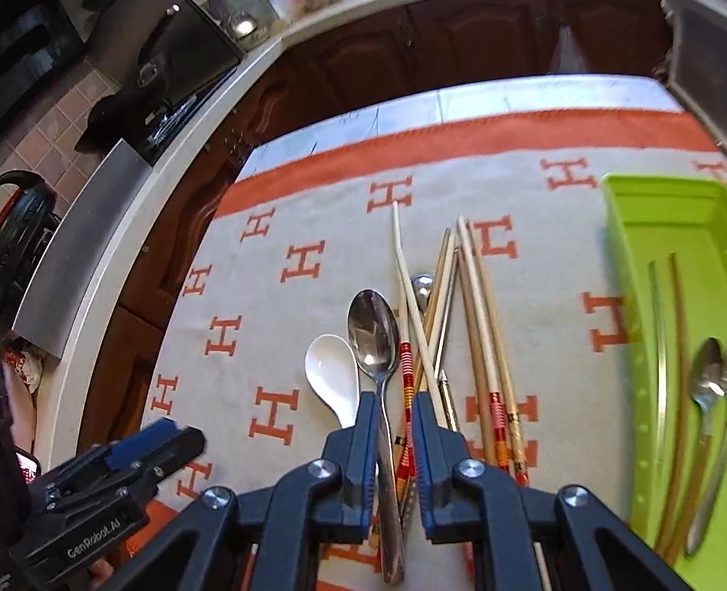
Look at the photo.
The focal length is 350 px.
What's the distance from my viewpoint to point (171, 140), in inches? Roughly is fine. around 22 inches
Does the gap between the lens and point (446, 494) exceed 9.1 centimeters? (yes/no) no
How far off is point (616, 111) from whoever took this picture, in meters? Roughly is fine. around 0.27 meters
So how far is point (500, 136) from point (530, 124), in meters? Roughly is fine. around 0.04 meters
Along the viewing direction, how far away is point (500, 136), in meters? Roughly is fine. around 0.32 meters
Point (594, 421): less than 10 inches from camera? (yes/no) yes
